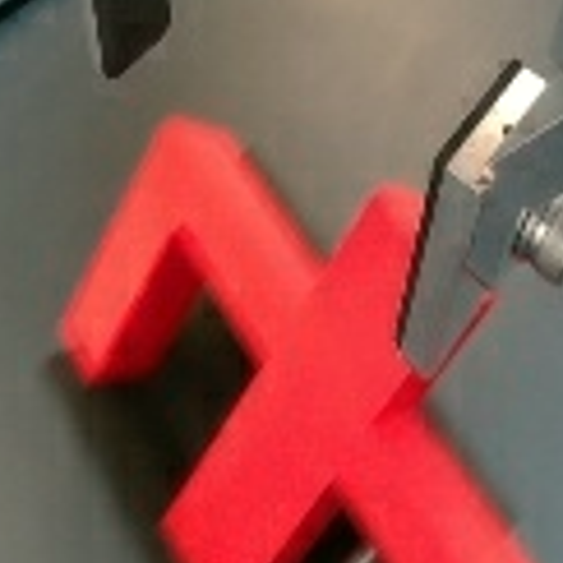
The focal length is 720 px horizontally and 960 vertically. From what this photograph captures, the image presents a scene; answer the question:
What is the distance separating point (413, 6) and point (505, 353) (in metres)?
0.128

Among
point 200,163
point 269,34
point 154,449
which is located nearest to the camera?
point 200,163

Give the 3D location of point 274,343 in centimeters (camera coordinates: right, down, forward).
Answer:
(-0.2, 1.3, 19.7)

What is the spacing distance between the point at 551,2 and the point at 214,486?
0.747 ft

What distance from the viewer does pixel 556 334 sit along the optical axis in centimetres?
27.0

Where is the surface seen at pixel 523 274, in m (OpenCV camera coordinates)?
(0.091, -0.002, 0.279)

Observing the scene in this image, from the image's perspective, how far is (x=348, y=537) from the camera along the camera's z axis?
23.7cm

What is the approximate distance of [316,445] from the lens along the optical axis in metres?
0.190

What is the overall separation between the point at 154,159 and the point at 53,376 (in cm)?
6.2

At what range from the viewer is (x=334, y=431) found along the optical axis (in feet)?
0.613

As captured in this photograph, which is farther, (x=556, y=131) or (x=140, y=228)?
(x=140, y=228)

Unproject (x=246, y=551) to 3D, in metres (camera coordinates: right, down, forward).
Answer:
(-0.010, 0.057, 0.200)

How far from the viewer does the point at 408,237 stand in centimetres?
17.8

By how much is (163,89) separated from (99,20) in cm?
15.0

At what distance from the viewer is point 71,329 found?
238mm

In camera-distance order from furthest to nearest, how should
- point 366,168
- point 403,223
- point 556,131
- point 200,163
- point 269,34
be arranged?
point 269,34 → point 366,168 → point 200,163 → point 403,223 → point 556,131

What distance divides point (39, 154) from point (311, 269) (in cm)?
15.0

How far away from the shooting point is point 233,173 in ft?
0.715

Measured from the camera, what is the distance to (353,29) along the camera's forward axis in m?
0.323

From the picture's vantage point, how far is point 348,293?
7.29 inches

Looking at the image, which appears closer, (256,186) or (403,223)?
(403,223)

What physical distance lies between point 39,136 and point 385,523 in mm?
203

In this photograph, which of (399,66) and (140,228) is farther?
(399,66)
